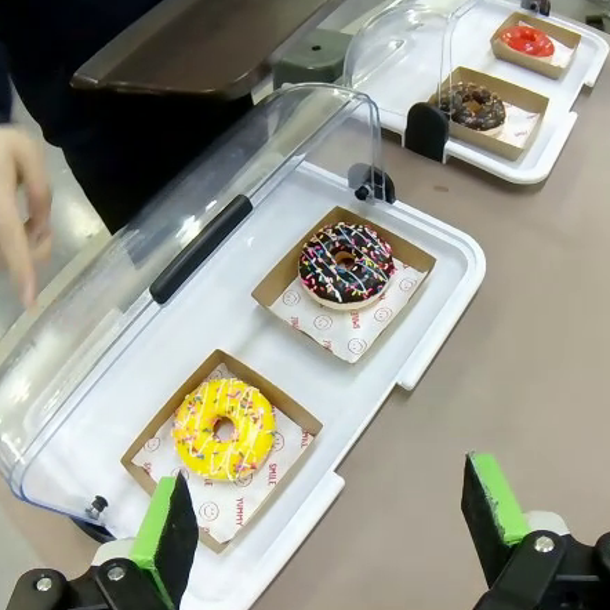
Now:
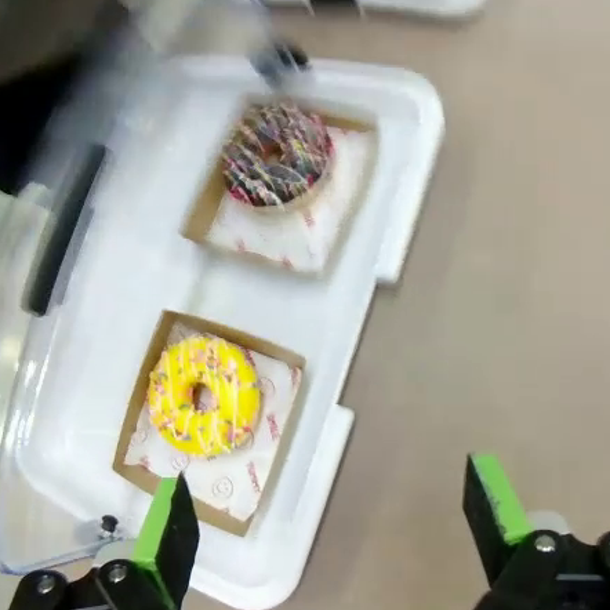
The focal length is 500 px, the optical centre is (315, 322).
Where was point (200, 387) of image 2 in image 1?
[224, 421]
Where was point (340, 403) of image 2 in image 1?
[335, 471]
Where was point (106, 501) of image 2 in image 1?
[98, 488]
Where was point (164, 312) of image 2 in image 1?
[217, 351]
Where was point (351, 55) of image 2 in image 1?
[427, 207]
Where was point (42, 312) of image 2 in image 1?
[160, 302]
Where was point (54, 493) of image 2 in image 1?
[50, 464]
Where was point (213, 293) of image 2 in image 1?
[259, 351]
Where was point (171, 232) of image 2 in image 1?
[244, 291]
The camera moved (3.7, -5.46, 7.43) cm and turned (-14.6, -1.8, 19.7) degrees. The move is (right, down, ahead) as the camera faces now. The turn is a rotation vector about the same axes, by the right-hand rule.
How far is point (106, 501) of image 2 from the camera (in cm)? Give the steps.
In image 1: (98, 488)
Lens distortion: too large to triangulate
Depth ≈ 40.1 cm
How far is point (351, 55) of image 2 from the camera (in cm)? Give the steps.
In image 1: (427, 207)
Lens distortion: too large to triangulate
Depth ≈ 43.3 cm
